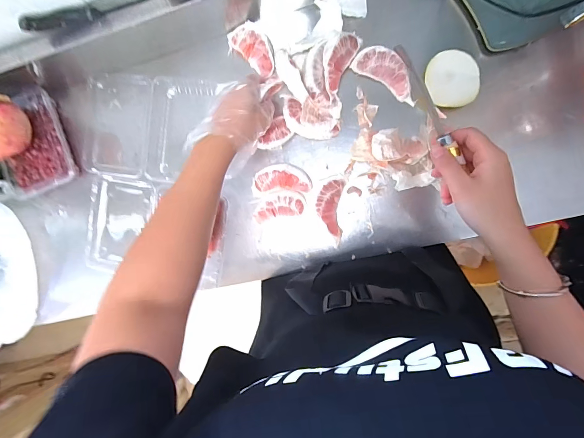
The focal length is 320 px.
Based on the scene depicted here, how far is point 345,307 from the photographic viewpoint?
33.1cm

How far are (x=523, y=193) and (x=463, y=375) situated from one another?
469 mm

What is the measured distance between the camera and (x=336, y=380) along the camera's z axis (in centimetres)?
20.1

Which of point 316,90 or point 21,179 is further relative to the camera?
point 21,179

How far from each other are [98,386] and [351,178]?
42.3 centimetres

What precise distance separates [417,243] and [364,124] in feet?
0.705

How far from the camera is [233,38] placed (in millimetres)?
526

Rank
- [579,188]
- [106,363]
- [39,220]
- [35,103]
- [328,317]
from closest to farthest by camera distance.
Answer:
1. [106,363]
2. [328,317]
3. [579,188]
4. [35,103]
5. [39,220]

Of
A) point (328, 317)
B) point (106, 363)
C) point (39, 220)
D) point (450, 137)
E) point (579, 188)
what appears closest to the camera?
point (106, 363)

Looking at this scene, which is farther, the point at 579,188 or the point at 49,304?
the point at 49,304

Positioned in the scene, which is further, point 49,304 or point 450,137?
point 49,304

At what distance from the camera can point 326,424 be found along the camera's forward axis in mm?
170

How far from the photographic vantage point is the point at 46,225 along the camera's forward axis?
621 millimetres

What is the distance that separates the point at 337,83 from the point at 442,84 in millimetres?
154

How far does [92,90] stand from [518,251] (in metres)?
0.688

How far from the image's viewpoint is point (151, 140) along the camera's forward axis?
21.70 inches

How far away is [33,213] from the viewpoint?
1.979ft

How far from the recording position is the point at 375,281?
36.5 centimetres

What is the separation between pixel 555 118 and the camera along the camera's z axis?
0.492 meters

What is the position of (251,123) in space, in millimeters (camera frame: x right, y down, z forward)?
(-54, -127, 430)

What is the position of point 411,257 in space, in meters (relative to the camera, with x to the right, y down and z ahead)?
(0.168, 0.054, 0.453)

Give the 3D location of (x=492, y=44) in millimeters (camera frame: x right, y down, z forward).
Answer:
(292, -255, 469)

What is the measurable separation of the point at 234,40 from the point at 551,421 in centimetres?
58.0
